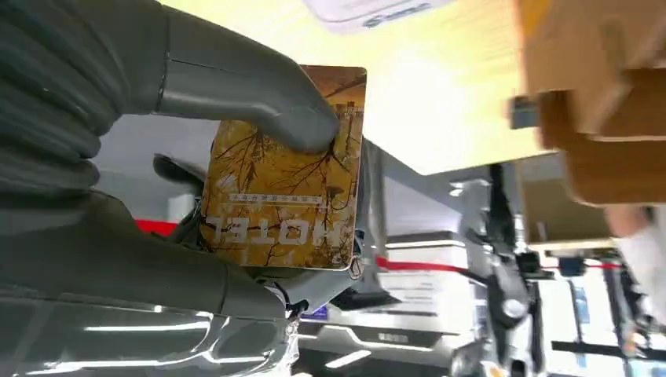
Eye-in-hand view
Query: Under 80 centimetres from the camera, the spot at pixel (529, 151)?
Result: yes
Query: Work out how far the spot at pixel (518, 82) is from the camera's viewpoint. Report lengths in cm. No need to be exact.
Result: roughly 30 centimetres
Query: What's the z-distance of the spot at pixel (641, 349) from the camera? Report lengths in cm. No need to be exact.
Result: roughly 319 centimetres
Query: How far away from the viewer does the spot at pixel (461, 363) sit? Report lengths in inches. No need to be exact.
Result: roughly 200 inches
